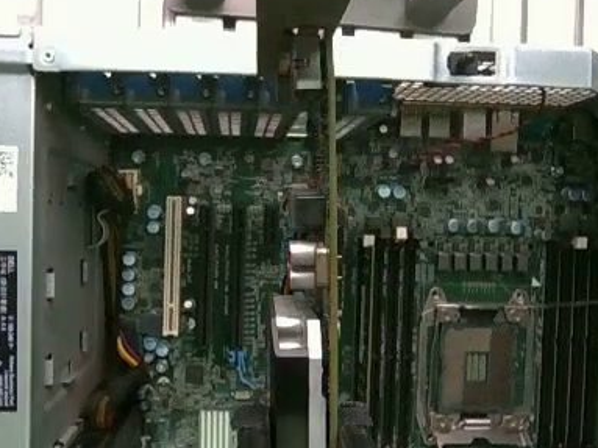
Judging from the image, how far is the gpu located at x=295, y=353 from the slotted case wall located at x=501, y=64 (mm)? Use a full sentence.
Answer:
The straight-line distance between the gpu located at x=295, y=353 and the slotted case wall located at x=501, y=64 is 172 mm.
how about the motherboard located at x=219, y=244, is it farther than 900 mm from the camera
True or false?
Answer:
False
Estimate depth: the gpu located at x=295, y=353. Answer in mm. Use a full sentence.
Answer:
The distance between the lens and the gpu located at x=295, y=353 is 131 mm.
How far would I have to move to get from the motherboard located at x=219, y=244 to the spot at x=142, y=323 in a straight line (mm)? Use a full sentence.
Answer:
In the real scene, the motherboard located at x=219, y=244 and the spot at x=142, y=323 are separated by 69 mm, point to point.
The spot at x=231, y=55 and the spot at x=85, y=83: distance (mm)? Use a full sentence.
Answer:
The vector from the spot at x=231, y=55 to the spot at x=85, y=83 has a length of 76 mm.
